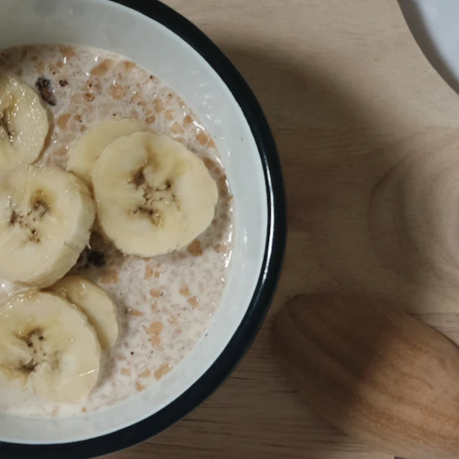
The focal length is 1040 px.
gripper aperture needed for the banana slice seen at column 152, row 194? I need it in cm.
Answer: 3.2 centimeters
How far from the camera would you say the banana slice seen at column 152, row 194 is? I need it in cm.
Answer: 26.6 centimeters
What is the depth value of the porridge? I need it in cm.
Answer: 26.1 centimeters
